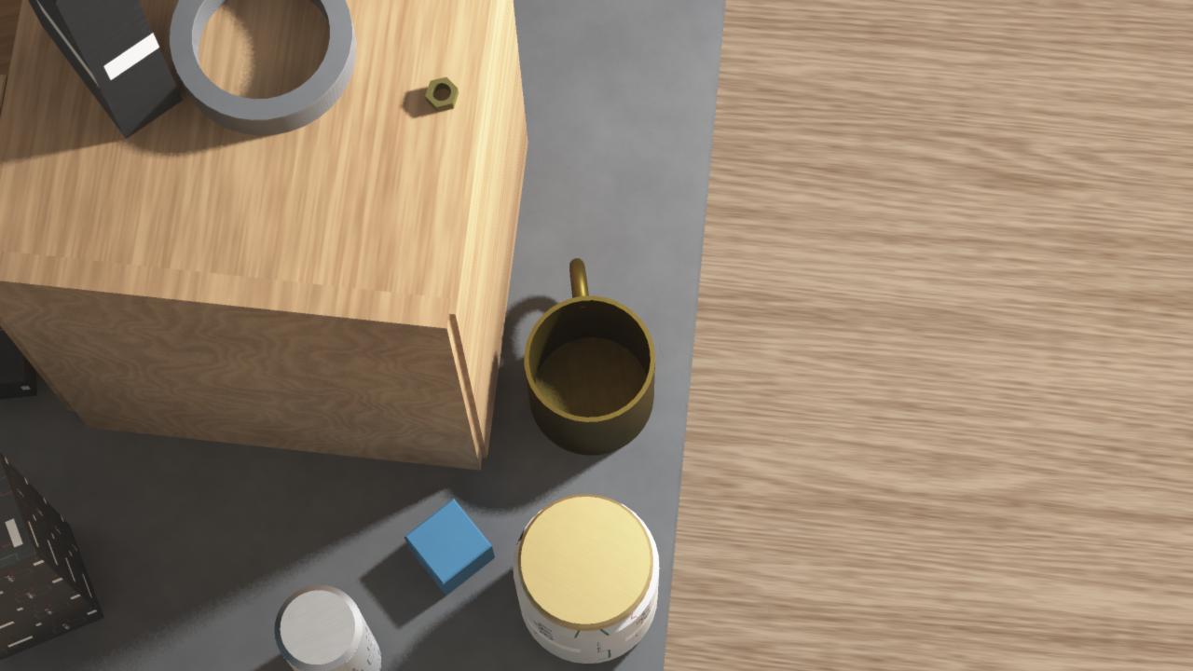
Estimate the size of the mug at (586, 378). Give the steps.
Real size ≈ 10.3 cm
Opposite edges: (551, 441), (627, 308)
Size in the image = √((627 - 551)² + (441 - 308)²) = 153 px
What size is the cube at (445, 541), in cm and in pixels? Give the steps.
Real size ≈ 4.6 cm
Opposite edges: (427, 518), (471, 574)
Size in the image = √((471 - 427)² + (574 - 518)²) = 71 px
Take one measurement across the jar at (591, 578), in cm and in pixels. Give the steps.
Real size ≈ 8.8 cm
Opposite edges: (514, 578), (658, 578)
Size in the image = 658 - 514 = 144 px
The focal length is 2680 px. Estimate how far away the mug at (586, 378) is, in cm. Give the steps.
Distance = focal length × real size / size in the image = 2680 × 10.3 / 153 = 180.4 cm
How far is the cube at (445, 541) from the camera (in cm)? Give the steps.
Distance = focal length × real size / size in the image = 2680 × 4.6 / 71 = 173.6 cm
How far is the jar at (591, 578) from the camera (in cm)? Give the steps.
Distance = focal length × real size / size in the image = 2680 × 8.8 / 144 = 163.8 cm
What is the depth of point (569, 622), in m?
1.614
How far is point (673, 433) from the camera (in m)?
1.770
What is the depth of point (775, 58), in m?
2.664
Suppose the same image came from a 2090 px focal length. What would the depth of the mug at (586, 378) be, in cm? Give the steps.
Distance = focal length × real size / size in the image = 2090 × 10.3 / 153 = 140.7 cm
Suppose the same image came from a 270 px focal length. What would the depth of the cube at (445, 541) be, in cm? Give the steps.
Distance = focal length × real size / size in the image = 270 × 4.6 / 71 = 17.5 cm
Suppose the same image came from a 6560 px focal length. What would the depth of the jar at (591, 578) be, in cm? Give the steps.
Distance = focal length × real size / size in the image = 6560 × 8.8 / 144 = 400.9 cm
